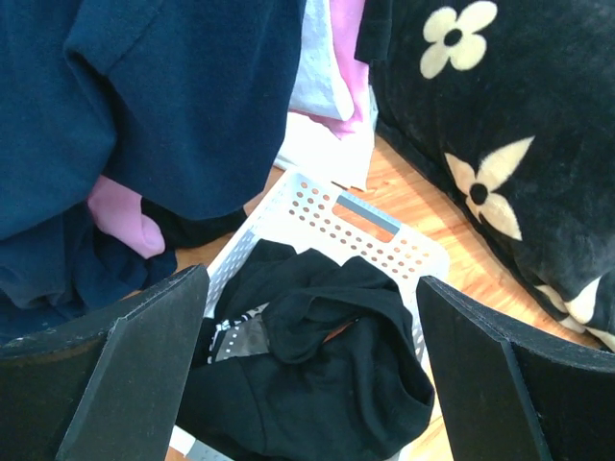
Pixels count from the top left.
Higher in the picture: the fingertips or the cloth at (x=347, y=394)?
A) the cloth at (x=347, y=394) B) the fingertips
B) the fingertips
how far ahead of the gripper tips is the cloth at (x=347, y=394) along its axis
12 millimeters.
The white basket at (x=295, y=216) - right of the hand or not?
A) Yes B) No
B) No
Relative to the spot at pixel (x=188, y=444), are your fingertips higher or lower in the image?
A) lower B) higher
B) higher
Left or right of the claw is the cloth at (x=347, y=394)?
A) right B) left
A) right
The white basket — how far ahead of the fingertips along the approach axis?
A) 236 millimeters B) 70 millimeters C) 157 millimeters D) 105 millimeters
A) 236 millimeters
